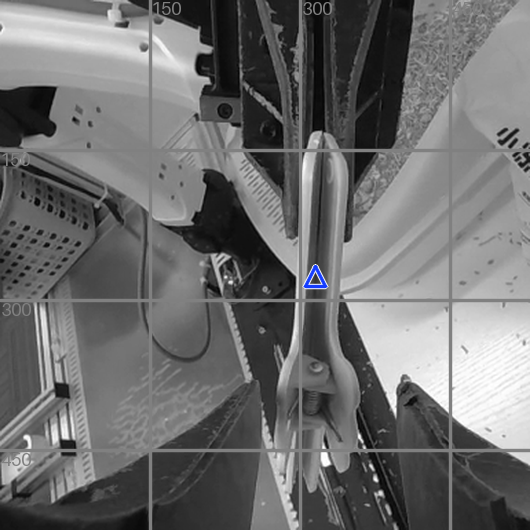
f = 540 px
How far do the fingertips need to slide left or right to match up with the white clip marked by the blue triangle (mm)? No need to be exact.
3 millimeters to the left

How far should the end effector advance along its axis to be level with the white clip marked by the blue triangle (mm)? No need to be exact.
22 millimeters

